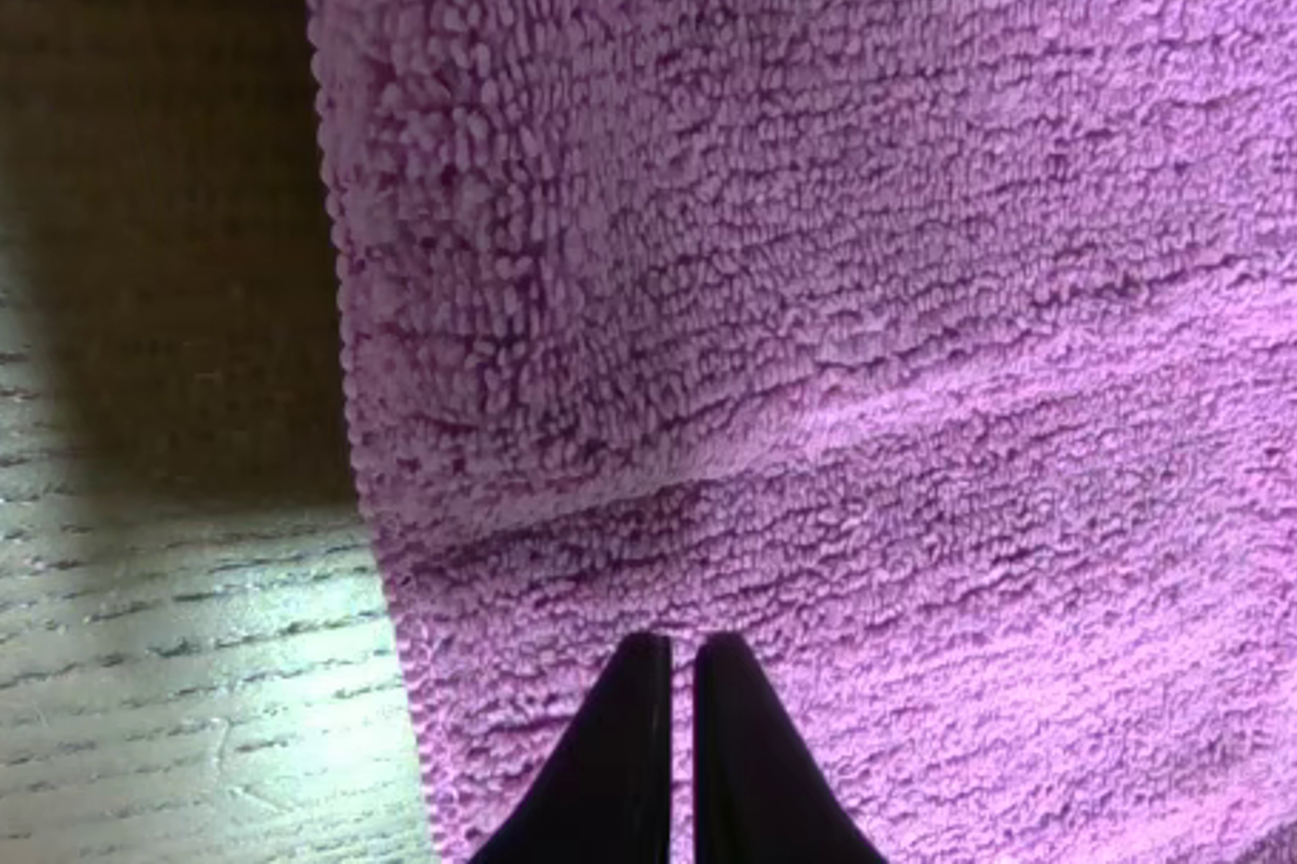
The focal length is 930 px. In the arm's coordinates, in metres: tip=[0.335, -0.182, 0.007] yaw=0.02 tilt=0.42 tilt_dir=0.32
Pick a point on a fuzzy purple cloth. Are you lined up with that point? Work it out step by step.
Fuzzy purple cloth: at (959, 198)
Going straight down, the gripper lands at: (628, 617)
Offset right in the picture ≈ 0.039 m
Offset up in the picture ≈ 0.046 m
Picture right, in the arm's axes = (cos(yaw), sin(yaw)) = (cos(0.02), sin(0.02)) = (1.000, 0.020)
Picture up, in the arm's axes = (-sin(yaw), cos(yaw)) = (-0.020, 1.000)
Move = offset right × picture right + offset up × picture up = 0.039 × (1.000, 0.020) + 0.046 × (-0.020, 1.000) = (0.038, 0.047) m
Goal = tip + move = (0.335, -0.182) + (0.038, 0.047) = (0.373, -0.135) m
Length of the move = √(0.038² + 0.047²) = 0.060 m
Lined up (within 0.02 m)? 0.060 ≥ 0.02, so no
